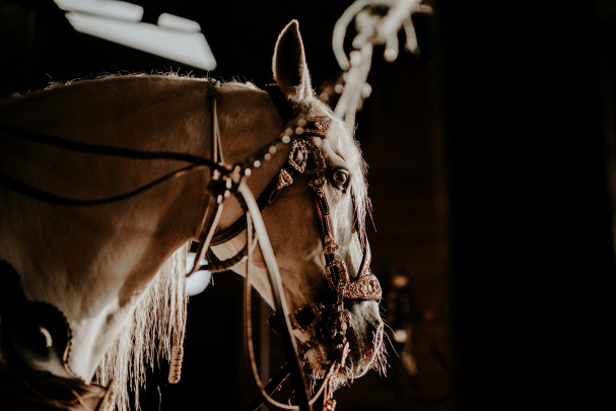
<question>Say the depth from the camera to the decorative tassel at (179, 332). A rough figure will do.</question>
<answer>152 cm</answer>
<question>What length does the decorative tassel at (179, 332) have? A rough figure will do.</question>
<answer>23 cm</answer>
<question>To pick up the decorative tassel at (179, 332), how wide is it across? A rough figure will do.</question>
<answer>2 cm</answer>
